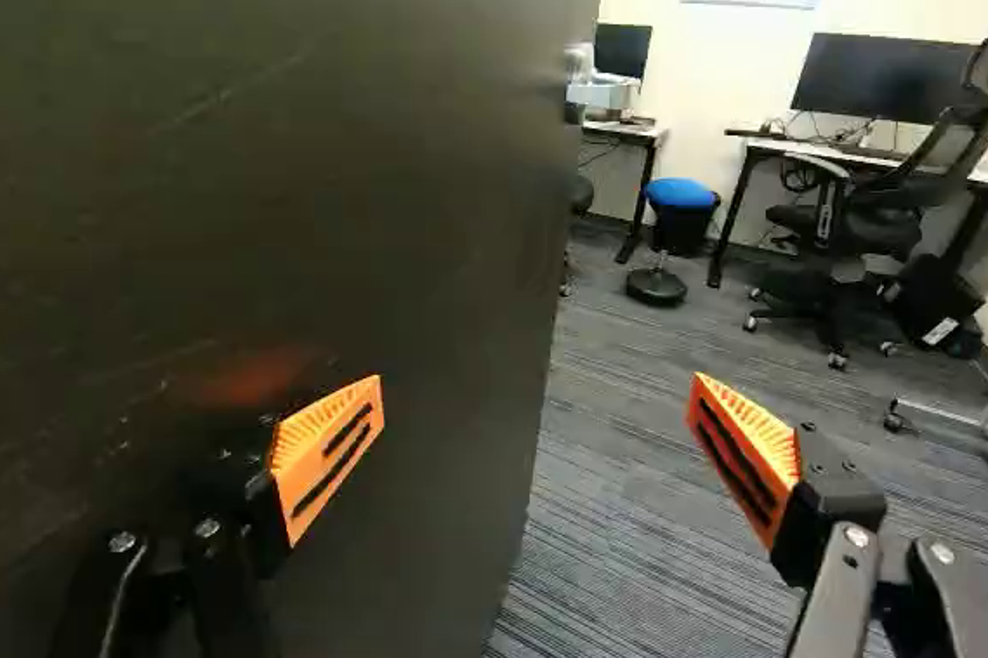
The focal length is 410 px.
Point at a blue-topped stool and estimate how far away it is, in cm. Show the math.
Pixel: (685, 205)
Endpoints: (643, 302), (688, 179)
Apparent size = √((688 − 643)² + (302 − 179)²) = 131 px
True size ≈ 61.8 cm
Depth = focal length × true size ÷ apparent size = 410 × 61.8 ÷ 131 = 193.4 cm
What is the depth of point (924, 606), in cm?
9.6
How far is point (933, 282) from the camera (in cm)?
206.7
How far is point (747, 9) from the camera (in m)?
2.204
